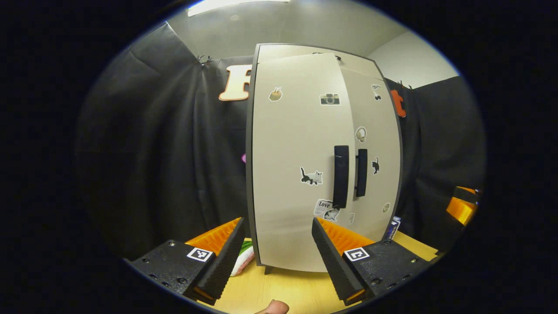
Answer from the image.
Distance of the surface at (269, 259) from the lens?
34.6cm.

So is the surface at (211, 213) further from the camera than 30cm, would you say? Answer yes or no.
Yes.

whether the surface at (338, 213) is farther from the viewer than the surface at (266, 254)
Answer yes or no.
No.

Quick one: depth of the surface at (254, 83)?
35.6cm.

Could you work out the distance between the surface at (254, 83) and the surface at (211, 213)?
75.8cm.

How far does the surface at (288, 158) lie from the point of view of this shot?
31.9cm.

